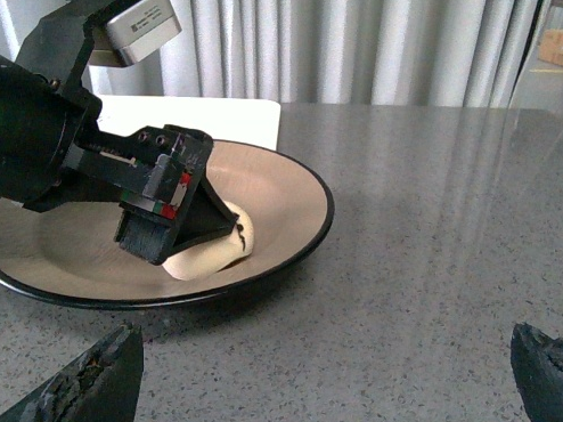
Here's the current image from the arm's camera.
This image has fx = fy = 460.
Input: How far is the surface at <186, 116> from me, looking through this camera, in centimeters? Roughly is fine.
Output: 63 centimeters.
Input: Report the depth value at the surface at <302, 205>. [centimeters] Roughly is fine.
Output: 31 centimeters.
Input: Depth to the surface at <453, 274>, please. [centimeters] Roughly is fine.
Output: 32 centimeters.
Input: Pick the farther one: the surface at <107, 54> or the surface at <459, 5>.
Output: The surface at <459, 5>.
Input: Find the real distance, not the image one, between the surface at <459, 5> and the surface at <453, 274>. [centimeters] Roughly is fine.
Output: 52 centimeters.
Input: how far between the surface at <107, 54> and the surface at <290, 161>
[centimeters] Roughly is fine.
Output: 16 centimeters.
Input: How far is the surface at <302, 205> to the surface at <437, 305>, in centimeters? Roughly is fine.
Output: 11 centimeters.
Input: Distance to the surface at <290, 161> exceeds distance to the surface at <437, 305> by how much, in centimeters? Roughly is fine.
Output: 7 centimeters.
